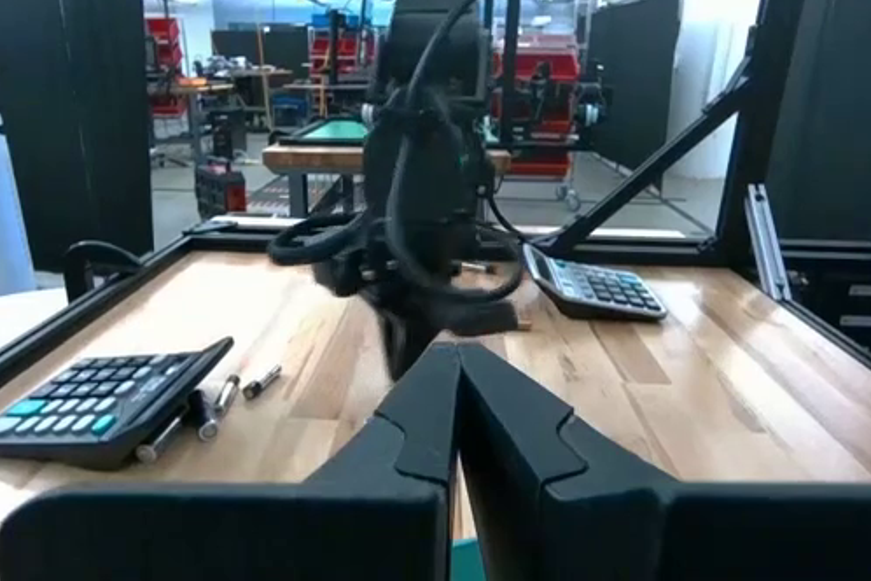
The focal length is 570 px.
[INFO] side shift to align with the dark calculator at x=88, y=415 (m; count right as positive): -0.222
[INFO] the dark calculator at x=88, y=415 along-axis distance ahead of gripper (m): 0.217
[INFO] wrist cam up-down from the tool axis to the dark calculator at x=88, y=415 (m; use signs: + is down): 0.160
